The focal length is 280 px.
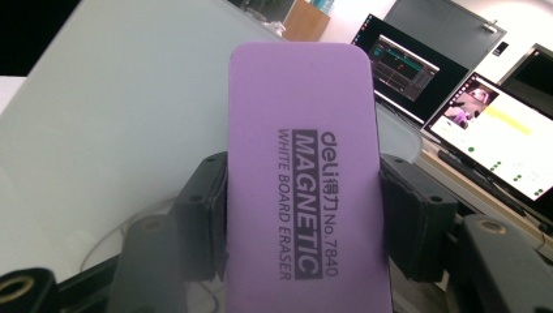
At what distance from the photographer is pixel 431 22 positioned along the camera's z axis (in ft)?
11.930

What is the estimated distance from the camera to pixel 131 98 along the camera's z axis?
0.161 m

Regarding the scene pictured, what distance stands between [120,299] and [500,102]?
5.835 feet

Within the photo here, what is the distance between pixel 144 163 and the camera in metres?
0.157

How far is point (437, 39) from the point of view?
11.966 ft

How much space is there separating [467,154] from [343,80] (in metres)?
1.715

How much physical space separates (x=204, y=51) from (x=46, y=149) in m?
0.122

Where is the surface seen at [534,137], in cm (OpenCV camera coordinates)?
(123.9, -8.9, 135.2)

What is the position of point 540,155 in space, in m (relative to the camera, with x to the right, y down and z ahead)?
(1.268, -0.002, 1.350)

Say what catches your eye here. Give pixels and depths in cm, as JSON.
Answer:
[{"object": "eraser", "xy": [307, 189], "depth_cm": 8.6}]

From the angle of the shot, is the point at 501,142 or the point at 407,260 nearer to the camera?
the point at 407,260

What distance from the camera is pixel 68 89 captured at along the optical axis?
0.575 feet

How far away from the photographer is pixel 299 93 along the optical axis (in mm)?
88

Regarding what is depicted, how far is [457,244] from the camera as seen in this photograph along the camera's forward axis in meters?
0.066

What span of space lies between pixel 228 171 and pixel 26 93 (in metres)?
0.186

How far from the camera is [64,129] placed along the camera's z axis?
0.571 ft

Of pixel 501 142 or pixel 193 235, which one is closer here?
pixel 193 235

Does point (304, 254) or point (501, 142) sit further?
point (501, 142)
